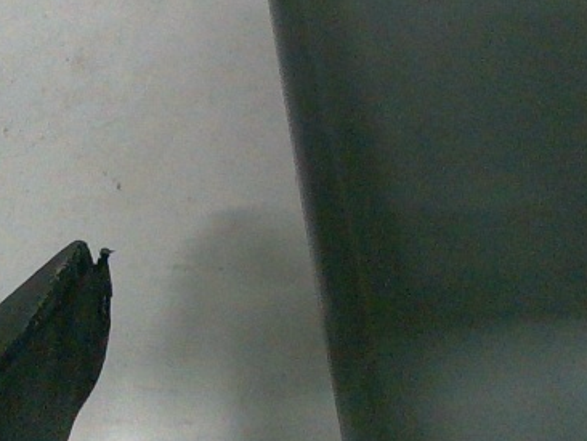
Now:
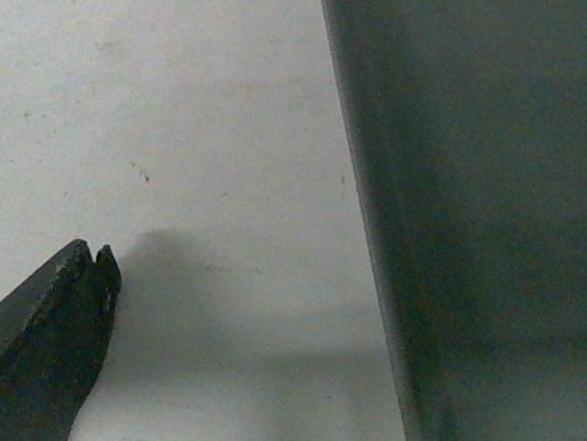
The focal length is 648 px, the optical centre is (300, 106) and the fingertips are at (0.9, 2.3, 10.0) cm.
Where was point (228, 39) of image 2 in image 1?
[192, 50]
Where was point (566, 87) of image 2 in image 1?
[516, 88]
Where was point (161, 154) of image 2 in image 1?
[131, 163]
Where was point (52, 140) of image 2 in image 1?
[30, 153]
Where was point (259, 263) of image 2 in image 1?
[223, 261]
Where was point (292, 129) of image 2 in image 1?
[252, 135]
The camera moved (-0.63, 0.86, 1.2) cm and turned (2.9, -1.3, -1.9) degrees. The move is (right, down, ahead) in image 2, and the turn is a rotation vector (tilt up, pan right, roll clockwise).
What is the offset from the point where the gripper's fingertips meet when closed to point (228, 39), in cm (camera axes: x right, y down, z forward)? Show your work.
Match in image 1: (192, 50)
Lens distortion: small
Without the rotation = (192, 50) rotated by (-2.9, 1.3, 1.9) degrees = (209, 80)
Parallax in y = 80 - 39 = 41 px
Pixels from centre = 80 - 106 = -26 px
Depth = (focal length * move down - pixels from centre * move ahead) / parallax = (648 * 0.86 - (-26) * 1.2) / 41 = (557.28 - (-31.2)) / 41 = 588.48 / 41 = 14.4 cm
Right of the camera = (x - centre x) * depth / focal length = (228 - 300) * 14.4 / 648 = -1.6 cm
Down from the camera = (y - centre y) * depth / focal length = (39 - 106) * 14.4 / 648 = -1.5 cm
From the fingertips = (right, down, depth) - fingertips = (-1.6, -1.5, 14.4) - (0.9, 2.3, 10.0) = (-2.5, -3.8, 4.4) cm
Would closing now pinch that exact spot? no
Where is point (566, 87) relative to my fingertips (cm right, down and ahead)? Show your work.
Match in image 1: (516, 88)
Lens distortion: small
Without the rotation = (516, 88) rotated by (-2.9, 1.3, 1.9) degrees = (532, 128)
Parallax in y = 128 - 87 = 41 px
Pixels from centre = 128 - 106 = 22 px
Depth = (focal length * move down - pixels from centre * move ahead) / parallax = (648 * 0.86 - 22 * 1.2) / 41 = (557.28 - 26.4) / 41 = 530.88 / 41 = 12.9 cm
Right of the camera = (x - centre x) * depth / focal length = (566 - 300) * 12.9 / 648 = 5.3 cm
Down from the camera = (y - centre y) * depth / focal length = (87 - 106) * 12.9 / 648 = -0.4 cm
From the fingertips = (right, down, depth) - fingertips = (5.3, -0.4, 12.9) - (0.9, 2.3, 10.0) = (4.4, -2.7, 2.9) cm
Would closing now pinch that exact spot? no
